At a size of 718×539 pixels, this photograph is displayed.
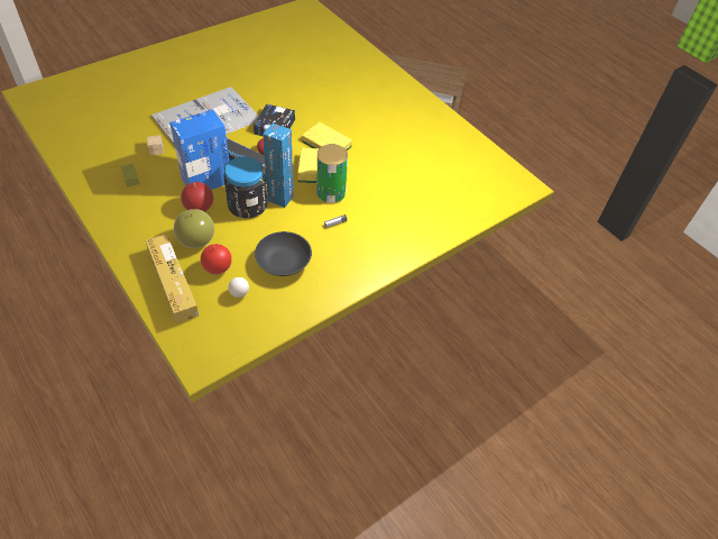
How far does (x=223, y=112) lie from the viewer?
5.228 feet

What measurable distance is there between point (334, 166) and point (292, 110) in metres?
0.319

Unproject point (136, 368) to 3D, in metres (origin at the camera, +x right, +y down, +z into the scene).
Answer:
(-0.718, 0.320, 2.061)

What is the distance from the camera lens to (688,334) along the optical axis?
227.4 centimetres

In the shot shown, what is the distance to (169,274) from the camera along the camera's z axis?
48.74 inches

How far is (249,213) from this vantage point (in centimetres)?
137.1

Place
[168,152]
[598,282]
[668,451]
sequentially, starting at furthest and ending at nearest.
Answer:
[598,282] > [668,451] > [168,152]

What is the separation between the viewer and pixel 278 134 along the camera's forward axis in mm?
1277

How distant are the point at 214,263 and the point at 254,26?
92.7 cm

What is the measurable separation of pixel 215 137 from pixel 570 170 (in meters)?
1.900

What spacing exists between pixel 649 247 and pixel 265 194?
1.774 meters

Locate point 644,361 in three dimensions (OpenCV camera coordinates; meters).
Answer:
(0.979, 0.314, 2.192)

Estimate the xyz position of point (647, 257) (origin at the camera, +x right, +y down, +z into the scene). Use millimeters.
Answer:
(1126, -46, 2491)

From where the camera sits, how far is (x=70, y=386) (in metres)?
2.008

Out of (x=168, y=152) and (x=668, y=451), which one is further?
(x=668, y=451)

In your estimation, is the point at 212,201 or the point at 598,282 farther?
the point at 598,282

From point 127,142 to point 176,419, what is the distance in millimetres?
881

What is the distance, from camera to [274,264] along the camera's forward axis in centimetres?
130.8

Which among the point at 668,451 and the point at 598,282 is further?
the point at 598,282

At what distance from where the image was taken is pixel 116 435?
6.296 feet

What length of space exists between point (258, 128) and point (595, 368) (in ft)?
4.548

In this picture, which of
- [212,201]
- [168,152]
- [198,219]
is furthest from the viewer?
[168,152]

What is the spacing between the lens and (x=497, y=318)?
2.268m
